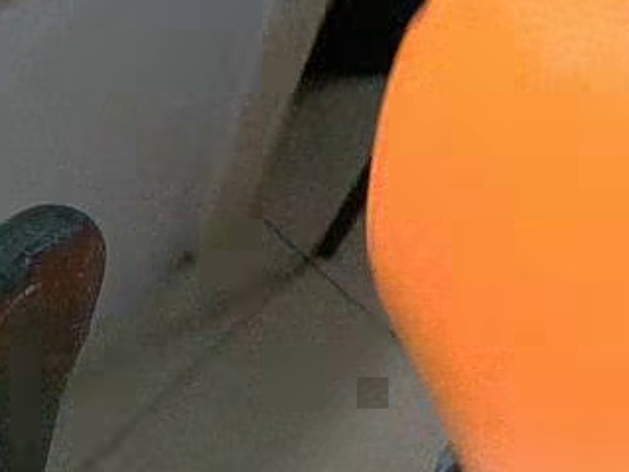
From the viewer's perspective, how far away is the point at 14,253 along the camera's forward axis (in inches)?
3.23

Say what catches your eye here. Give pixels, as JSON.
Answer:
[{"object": "plate", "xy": [620, 210]}]

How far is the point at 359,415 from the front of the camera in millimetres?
940

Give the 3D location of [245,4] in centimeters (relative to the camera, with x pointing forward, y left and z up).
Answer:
(56.5, 4.9, 16.5)

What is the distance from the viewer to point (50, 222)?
0.300ft

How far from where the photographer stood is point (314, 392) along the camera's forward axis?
0.937 metres

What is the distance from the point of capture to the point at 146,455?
2.815 feet

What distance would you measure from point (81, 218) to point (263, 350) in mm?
860

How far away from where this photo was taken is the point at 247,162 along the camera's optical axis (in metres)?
0.845

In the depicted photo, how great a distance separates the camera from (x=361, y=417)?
939 mm

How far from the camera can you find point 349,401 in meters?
0.944

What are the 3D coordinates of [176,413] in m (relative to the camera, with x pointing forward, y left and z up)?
(0.884, 0.152, -0.195)
